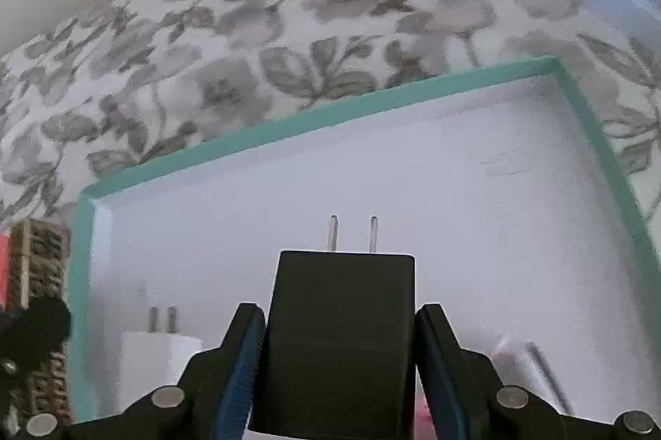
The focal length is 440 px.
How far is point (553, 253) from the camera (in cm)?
19.0
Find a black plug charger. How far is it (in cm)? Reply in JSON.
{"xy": [336, 361], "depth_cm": 10.3}
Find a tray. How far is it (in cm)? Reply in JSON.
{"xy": [490, 175], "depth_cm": 21.4}
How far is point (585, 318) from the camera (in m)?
0.173
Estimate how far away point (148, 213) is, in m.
0.257
